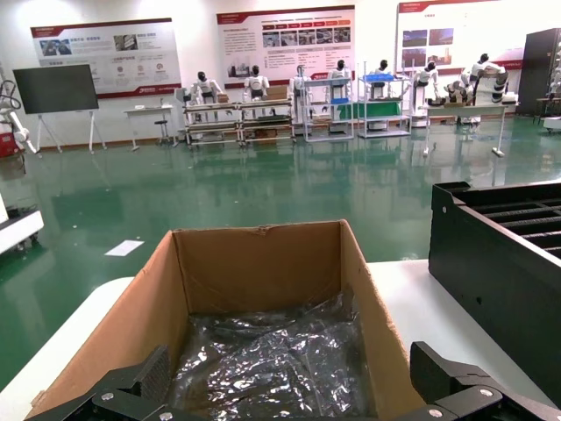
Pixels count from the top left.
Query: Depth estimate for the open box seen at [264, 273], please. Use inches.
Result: 19.4 in
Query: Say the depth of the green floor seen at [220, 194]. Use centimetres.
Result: 364.0 cm
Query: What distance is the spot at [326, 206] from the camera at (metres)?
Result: 3.164 m
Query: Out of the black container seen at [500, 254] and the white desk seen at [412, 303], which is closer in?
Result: the black container
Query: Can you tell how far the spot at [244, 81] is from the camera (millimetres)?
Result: 6317 mm
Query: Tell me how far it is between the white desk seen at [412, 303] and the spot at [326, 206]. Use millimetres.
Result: 2630 mm
